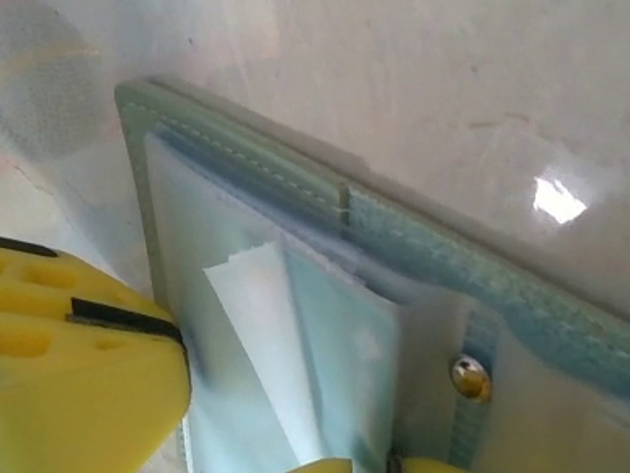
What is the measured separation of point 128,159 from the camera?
0.446 feet

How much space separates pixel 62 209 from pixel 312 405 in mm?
109

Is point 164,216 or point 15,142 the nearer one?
point 164,216

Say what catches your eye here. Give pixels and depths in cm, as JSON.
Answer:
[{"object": "snap", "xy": [469, 375], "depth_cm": 7.8}]

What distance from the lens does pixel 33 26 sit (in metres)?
0.146

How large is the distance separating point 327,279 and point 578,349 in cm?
3.7

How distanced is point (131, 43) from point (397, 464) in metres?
0.083

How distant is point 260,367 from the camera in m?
0.114

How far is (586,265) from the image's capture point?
0.062 m

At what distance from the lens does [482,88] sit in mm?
64

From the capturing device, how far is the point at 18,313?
4.84 inches

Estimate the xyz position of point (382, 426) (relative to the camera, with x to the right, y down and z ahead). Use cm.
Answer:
(1.0, 2.7, 8.9)

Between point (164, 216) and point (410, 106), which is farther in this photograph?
point (164, 216)

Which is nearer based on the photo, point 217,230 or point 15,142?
point 217,230

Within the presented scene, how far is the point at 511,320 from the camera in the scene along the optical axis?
0.070m

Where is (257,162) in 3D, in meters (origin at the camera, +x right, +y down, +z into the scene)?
(-0.008, -0.011, 0.097)

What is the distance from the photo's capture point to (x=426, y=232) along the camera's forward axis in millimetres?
75
